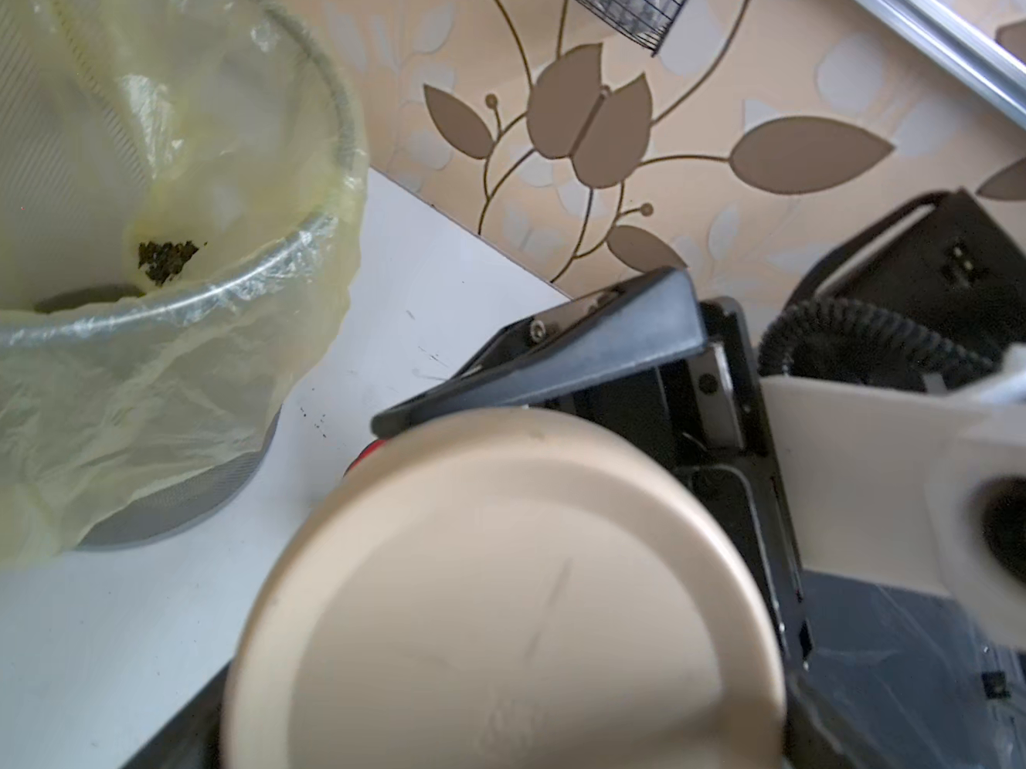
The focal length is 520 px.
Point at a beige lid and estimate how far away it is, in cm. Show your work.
Location: (507, 662)
Edges: (247, 625), (769, 625)
Size in the image = 769 − 247 = 522 px
Physical size ≈ 7.3 cm
Depth = focal length × physical size ÷ size in the image = 520 × 7.3 ÷ 522 = 7.3 cm
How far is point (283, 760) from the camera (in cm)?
6.9
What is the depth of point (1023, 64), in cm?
44.4
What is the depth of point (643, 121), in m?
0.59
